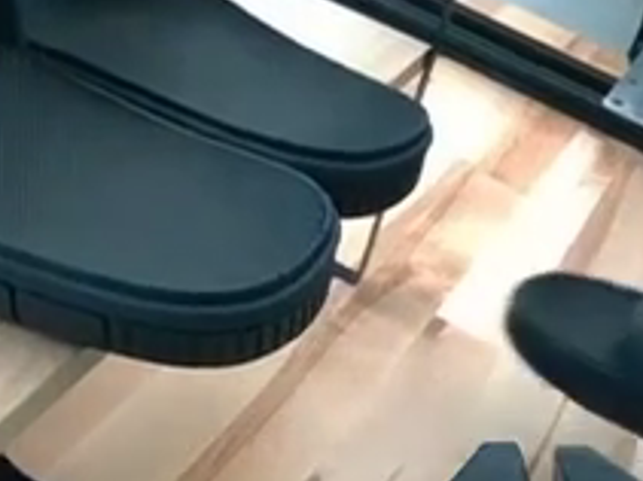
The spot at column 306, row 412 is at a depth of 44.6 centimeters.
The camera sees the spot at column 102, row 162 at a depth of 29.6 centimeters.
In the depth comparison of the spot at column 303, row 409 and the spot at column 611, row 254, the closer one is the spot at column 303, row 409.
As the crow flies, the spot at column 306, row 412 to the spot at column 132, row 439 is 7.7 centimeters.
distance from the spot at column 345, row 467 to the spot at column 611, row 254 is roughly 25.4 centimeters
